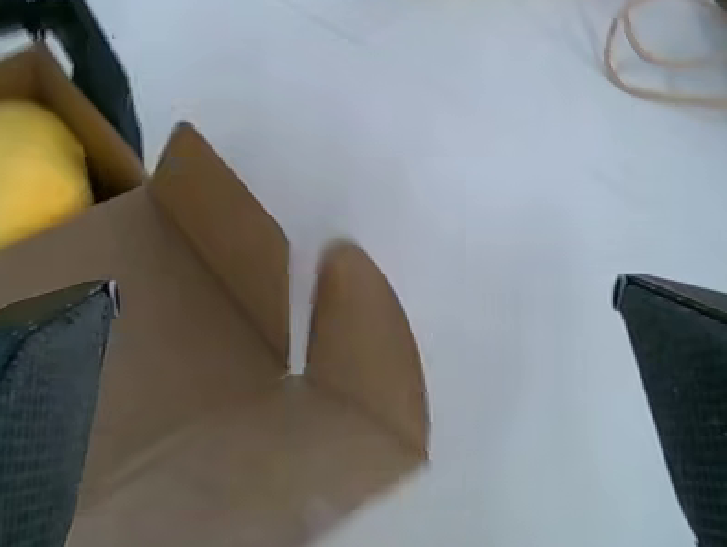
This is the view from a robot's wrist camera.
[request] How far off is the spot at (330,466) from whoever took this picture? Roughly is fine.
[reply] 19cm
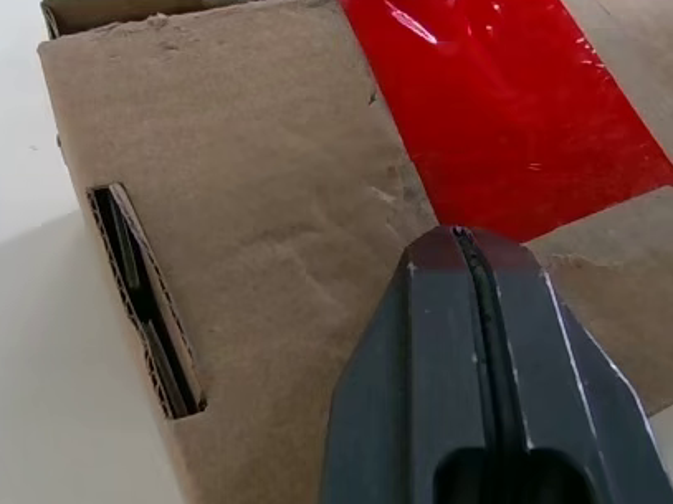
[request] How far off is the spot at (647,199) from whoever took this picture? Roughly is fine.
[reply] 11cm
